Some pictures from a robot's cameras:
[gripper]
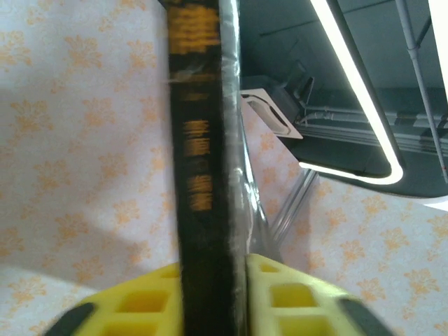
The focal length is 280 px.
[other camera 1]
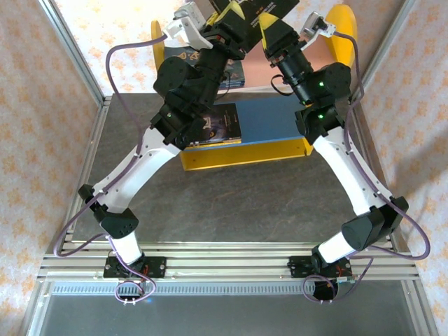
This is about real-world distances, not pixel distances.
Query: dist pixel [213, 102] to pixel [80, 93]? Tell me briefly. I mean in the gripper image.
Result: The Euclidean distance from pixel [213, 102] to pixel [80, 93] measures 44.4 cm.
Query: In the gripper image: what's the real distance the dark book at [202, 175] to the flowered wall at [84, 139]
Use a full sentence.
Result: The vector from the dark book at [202, 175] to the flowered wall at [84, 139] has a length of 44.9 cm.
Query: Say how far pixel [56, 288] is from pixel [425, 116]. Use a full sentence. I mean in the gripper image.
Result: Taking depth into account, pixel [56, 288] and pixel [425, 116] are 284.5 cm apart.
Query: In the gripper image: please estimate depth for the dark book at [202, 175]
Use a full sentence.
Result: The z-distance from the camera to the dark book at [202, 175] is 6.2 cm.
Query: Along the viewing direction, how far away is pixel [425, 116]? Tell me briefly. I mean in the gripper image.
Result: The camera is separated from pixel [425, 116] by 233.7 cm.
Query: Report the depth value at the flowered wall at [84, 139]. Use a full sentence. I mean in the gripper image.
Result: As far as I can tell, the flowered wall at [84, 139] is 45.0 cm from the camera.
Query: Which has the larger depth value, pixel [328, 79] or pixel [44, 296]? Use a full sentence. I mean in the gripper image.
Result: Of pixel [328, 79] and pixel [44, 296], the one farther from the camera is pixel [328, 79].
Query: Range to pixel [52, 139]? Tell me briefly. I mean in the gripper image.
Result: The camera sees pixel [52, 139] at a depth of 42.3 cm.
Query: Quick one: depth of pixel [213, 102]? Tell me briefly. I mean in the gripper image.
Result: The picture puts pixel [213, 102] at a depth of 6.1 cm.
